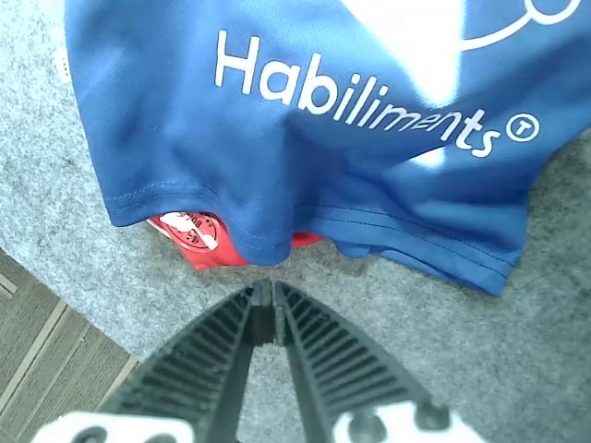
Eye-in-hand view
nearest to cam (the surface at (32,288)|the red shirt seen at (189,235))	red shirt seen at (189,235)
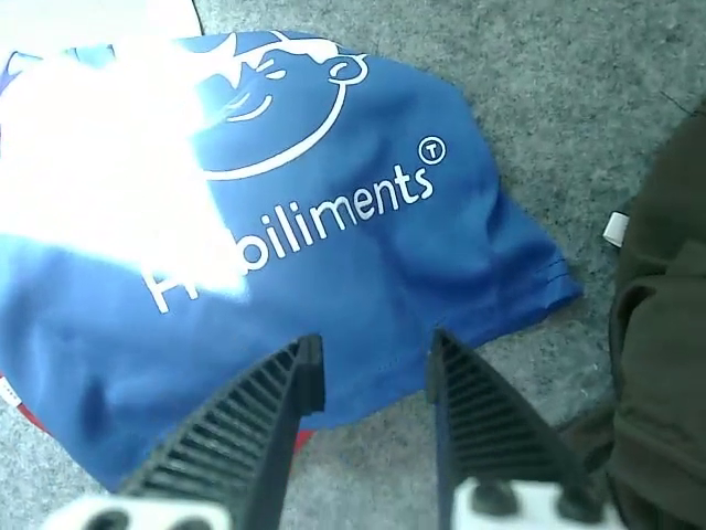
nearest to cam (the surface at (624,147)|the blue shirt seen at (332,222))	blue shirt seen at (332,222)
